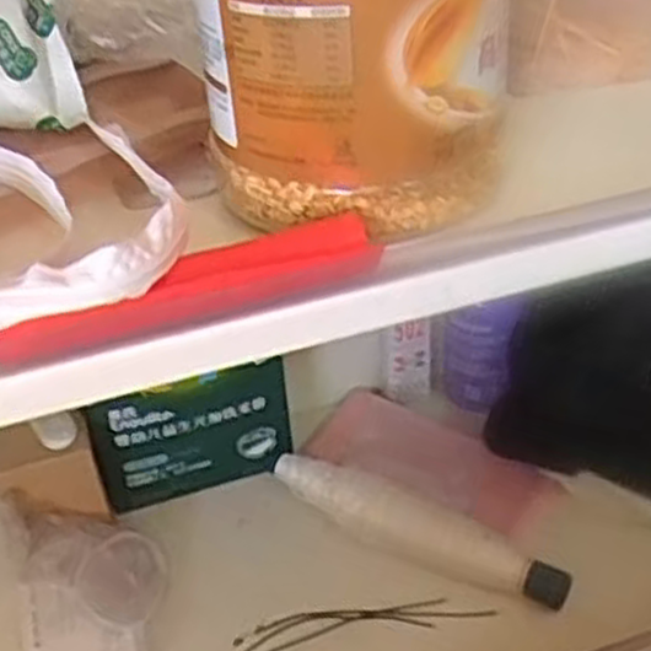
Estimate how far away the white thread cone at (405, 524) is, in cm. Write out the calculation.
Edge pixels: (274, 467), (569, 595)
Physical span ≈ 22.2 cm
Span in pixels = √((569 − 274)² + (595 − 467)²) = 322 px
Focal length ≈ 950 px
Depth = focal length × physical span / span in pixels = 950 × 22.2 / 322 = 65.5 cm
